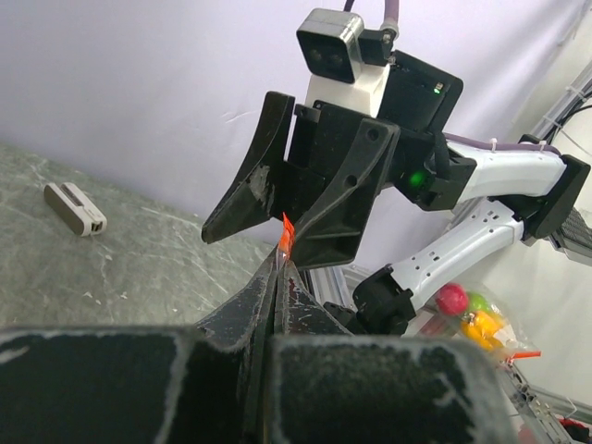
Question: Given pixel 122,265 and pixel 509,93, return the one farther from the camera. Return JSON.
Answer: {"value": "pixel 509,93"}

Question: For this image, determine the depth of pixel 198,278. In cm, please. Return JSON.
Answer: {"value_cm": 56.3}

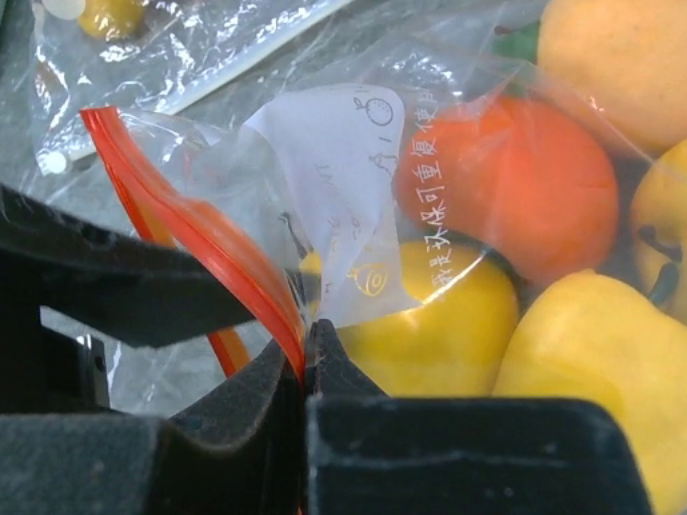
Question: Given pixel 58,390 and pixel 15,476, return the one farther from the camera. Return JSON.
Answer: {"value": "pixel 58,390"}

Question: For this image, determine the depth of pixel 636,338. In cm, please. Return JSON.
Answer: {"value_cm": 15.5}

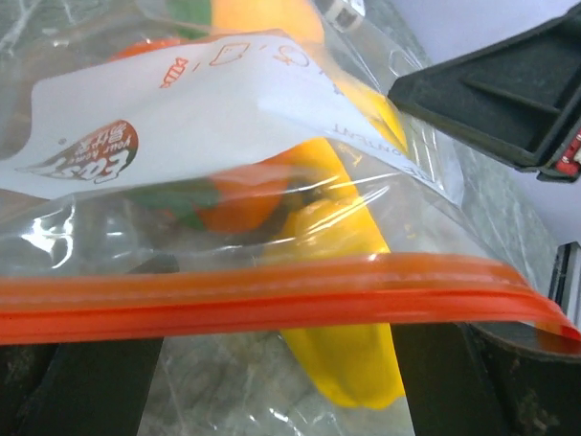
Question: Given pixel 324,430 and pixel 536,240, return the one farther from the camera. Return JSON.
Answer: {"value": "pixel 536,240"}

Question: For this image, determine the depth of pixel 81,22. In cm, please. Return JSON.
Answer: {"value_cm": 20.0}

